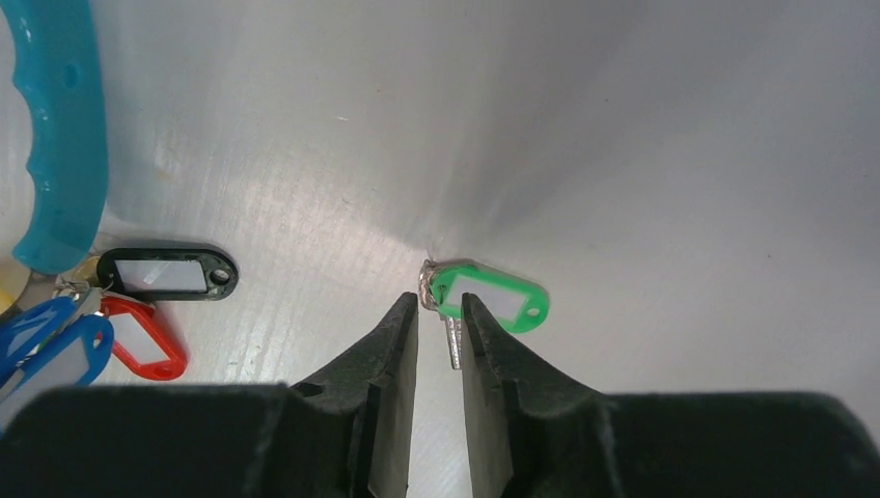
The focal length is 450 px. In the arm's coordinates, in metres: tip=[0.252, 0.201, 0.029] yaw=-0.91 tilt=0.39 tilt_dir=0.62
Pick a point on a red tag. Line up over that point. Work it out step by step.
Red tag: pixel (147, 350)
Spot straight below the gripper: (437, 265)
Gap right in the image ≈ -0.119 m
Gap up in the image ≈ -0.036 m
Image right, in the arm's axes = (cos(yaw), sin(yaw)) = (cos(-0.91), sin(-0.91)) = (0.614, -0.790)
Image up, in the arm's axes = (-sin(yaw), cos(yaw)) = (0.790, 0.614)
Move = gap right × image right + gap up × image up = -0.119 × (0.614, -0.790) + (-0.036) × (0.790, 0.614) = (-0.102, 0.072) m
New position = tip + move = (0.252, 0.201) + (-0.102, 0.072) = (0.150, 0.273) m
Distance to move = √((-0.102)² + 0.072²) = 0.125 m
Lined up before the move (within 0.02 m)? 0.125 ≥ 0.02, so no
